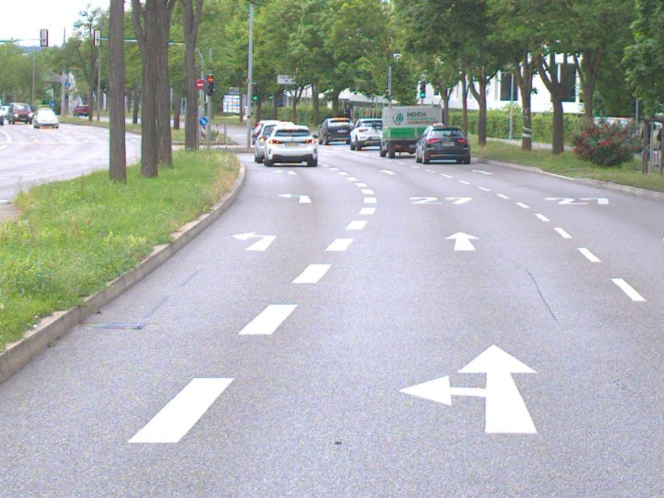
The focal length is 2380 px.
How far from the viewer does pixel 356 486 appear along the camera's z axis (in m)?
10.5

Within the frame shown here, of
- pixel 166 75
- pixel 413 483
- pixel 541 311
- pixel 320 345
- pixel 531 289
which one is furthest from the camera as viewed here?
pixel 166 75

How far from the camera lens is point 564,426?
12535mm

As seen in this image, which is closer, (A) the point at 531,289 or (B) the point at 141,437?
(B) the point at 141,437

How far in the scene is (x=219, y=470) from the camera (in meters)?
10.9

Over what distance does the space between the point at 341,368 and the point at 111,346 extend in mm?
2231

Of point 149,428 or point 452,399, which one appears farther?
point 452,399

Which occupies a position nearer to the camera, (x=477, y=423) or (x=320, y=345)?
(x=477, y=423)

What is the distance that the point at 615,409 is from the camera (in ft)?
43.4

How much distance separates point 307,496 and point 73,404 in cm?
375

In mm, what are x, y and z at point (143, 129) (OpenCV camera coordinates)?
(-3592, -2261, 45299)

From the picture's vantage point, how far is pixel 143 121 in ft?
148

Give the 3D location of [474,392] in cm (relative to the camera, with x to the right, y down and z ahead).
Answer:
(85, 85, 1406)

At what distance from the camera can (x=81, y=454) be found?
11.5 metres

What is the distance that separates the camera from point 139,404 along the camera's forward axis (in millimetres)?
13572

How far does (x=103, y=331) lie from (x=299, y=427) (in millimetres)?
5940

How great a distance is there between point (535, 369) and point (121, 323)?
462 cm

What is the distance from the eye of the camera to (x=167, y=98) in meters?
54.0

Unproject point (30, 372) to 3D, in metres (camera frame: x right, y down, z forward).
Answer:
(-1.88, 0.76, 14.89)

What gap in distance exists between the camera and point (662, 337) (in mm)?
17854

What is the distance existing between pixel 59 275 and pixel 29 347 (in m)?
3.45

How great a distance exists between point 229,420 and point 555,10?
63.7 meters

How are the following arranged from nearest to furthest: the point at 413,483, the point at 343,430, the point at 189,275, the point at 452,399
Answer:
the point at 413,483
the point at 343,430
the point at 452,399
the point at 189,275
